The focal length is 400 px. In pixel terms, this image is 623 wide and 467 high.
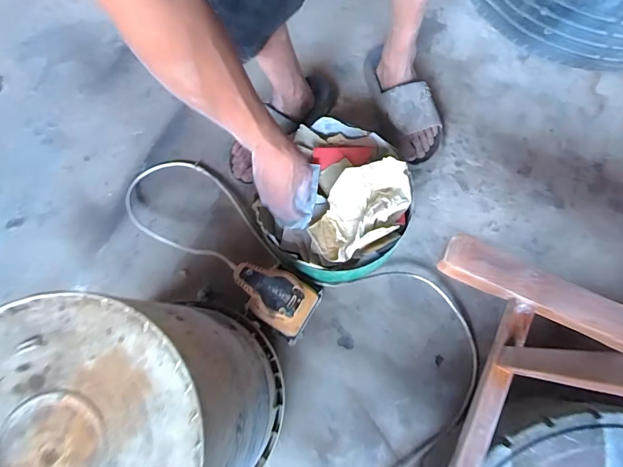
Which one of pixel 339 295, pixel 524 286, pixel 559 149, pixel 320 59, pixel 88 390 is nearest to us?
pixel 88 390

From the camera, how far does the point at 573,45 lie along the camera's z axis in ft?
2.520

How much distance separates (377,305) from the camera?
2.301 feet

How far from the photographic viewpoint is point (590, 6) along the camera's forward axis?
69.2cm

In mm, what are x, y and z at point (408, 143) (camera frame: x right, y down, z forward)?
(186, -173, 759)

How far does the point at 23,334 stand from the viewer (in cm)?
35.4

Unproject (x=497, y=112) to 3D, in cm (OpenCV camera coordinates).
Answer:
(38.7, -25.2, 82.5)

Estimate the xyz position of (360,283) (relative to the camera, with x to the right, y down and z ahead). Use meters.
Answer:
(0.087, 0.090, 0.709)

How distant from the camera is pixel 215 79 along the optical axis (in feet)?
1.138

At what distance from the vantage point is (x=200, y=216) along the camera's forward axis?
0.767m

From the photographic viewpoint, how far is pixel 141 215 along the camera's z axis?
76.1cm

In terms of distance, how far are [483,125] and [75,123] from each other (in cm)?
84.9

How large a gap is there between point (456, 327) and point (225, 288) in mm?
407

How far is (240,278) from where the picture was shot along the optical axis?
0.605 meters

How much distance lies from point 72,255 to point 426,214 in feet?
2.208

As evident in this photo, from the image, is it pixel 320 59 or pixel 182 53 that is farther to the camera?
pixel 320 59

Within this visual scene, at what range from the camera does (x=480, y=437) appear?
1.489 ft

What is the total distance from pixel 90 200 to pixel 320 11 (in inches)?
26.58

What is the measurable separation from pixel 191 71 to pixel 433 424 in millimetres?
609

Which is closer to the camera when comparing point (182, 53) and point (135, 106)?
point (182, 53)

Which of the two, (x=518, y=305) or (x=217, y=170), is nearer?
(x=518, y=305)

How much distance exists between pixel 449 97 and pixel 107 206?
72.3cm

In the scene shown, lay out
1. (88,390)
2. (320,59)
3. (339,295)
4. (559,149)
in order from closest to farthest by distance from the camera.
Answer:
(88,390), (339,295), (559,149), (320,59)
